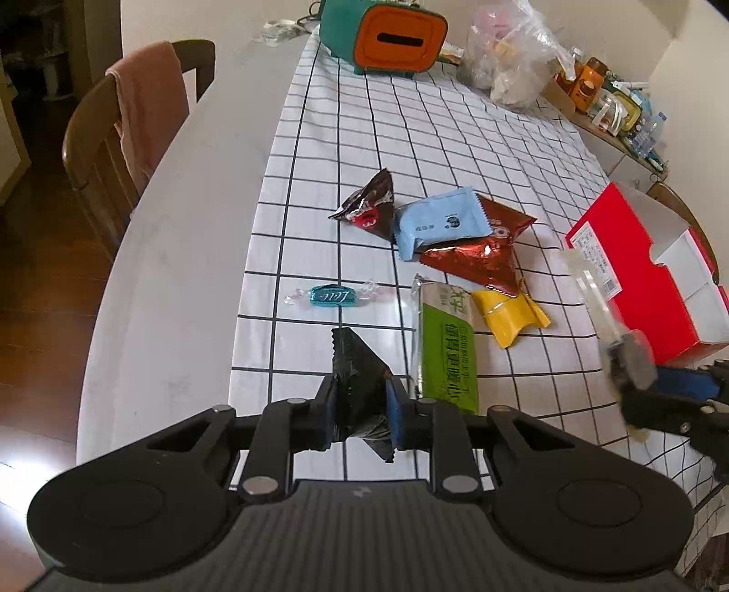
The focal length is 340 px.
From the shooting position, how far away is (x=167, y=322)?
0.218m

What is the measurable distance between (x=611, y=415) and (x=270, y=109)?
0.537 m

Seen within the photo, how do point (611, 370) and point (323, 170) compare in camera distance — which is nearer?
point (611, 370)

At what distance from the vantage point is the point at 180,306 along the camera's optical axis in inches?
8.93

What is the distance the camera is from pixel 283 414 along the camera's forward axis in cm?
9.1

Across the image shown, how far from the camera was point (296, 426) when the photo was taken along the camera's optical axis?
0.092 m

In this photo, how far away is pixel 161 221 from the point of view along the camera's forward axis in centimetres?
26.0

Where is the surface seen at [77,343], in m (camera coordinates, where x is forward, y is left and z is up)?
(0.846, 0.953, -0.131)

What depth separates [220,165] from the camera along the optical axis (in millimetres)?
310

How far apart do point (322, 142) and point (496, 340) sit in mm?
284

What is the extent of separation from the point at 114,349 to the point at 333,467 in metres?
0.174

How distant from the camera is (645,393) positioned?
119mm

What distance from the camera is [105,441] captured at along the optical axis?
0.162 m

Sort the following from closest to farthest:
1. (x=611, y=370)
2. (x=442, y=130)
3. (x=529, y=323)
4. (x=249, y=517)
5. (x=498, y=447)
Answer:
(x=249, y=517), (x=498, y=447), (x=611, y=370), (x=529, y=323), (x=442, y=130)

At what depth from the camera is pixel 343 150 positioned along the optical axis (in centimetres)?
36.2

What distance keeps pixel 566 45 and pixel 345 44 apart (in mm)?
738

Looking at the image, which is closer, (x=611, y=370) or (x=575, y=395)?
(x=611, y=370)

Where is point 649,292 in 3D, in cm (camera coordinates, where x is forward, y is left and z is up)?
(26.0, -29.9, 1.2)

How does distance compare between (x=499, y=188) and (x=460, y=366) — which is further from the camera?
(x=499, y=188)

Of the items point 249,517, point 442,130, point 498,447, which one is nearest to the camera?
point 249,517

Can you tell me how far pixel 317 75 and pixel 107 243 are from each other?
0.421 m

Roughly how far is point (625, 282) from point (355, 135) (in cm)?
36.2

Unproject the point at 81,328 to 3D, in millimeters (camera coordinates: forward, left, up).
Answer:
(876, 960, -82)
